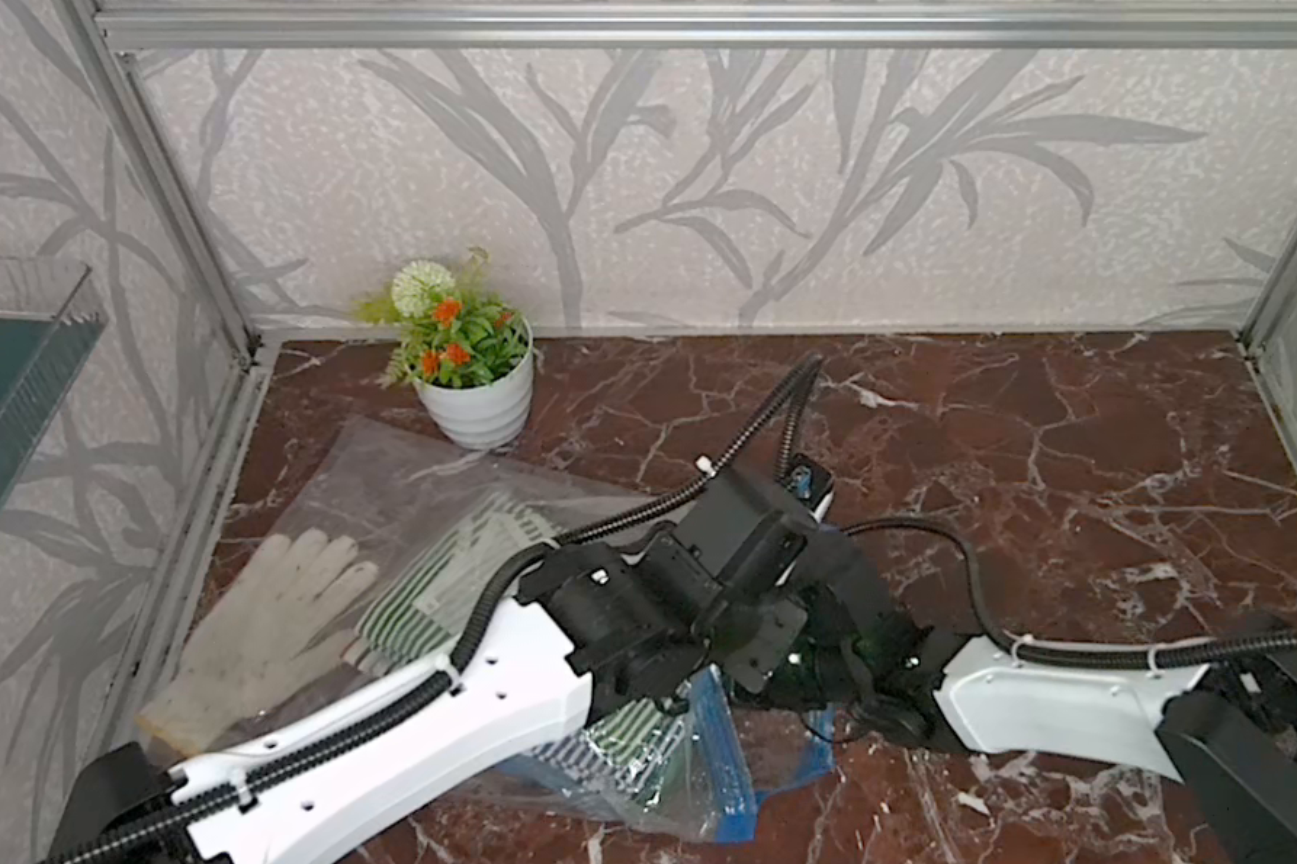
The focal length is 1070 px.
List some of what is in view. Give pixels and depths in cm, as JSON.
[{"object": "white pot with plant", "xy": [465, 350], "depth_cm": 100.4}, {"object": "white work glove", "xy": [294, 585], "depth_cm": 101.6}]
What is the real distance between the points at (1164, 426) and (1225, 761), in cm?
73.9
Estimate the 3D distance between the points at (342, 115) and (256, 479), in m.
0.381
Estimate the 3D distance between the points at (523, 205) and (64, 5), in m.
0.437
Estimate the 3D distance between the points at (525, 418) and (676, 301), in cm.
23.3
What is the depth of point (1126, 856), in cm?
86.3
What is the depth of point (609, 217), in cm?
115.3
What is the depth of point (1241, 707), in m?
0.536
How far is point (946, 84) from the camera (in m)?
1.039
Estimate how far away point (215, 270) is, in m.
1.174
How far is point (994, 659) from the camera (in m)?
0.652
